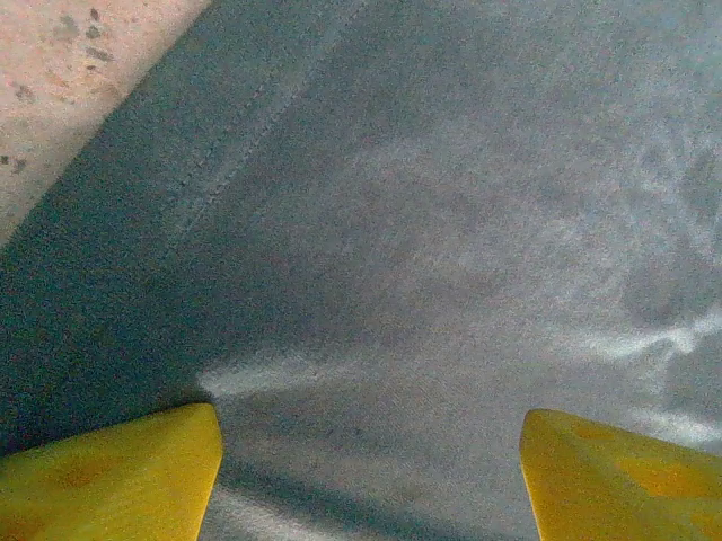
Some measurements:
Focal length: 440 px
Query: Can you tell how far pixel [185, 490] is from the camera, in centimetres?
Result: 8.0 cm
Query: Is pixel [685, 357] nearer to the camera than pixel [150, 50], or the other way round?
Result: pixel [150, 50]
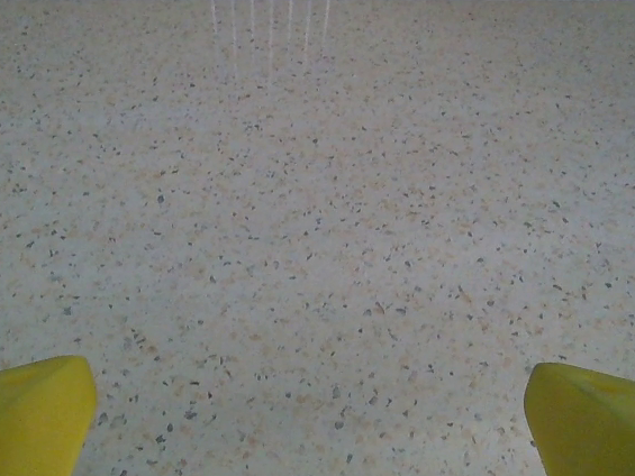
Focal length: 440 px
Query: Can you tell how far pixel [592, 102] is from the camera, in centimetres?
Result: 31.1 cm
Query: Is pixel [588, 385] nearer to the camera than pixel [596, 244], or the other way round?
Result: pixel [588, 385]
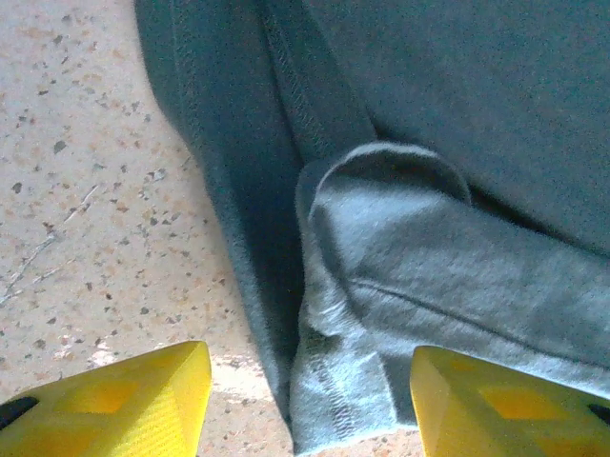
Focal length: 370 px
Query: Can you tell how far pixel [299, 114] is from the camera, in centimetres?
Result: 12.7 cm
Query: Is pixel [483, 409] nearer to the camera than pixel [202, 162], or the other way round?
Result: pixel [483, 409]
